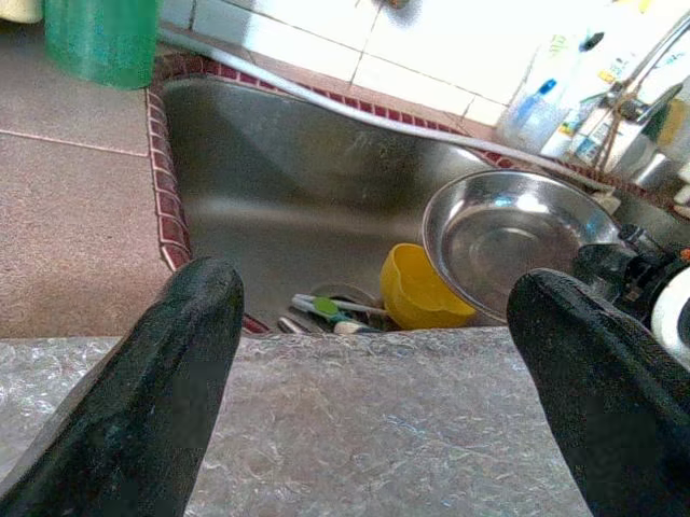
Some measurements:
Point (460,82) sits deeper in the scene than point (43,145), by 382 mm.
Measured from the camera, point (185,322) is 72 mm away.
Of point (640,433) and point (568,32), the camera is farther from point (568,32).
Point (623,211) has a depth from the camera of 764 mm.
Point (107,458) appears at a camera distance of 53 mm.
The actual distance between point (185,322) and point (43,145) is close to 187 mm.
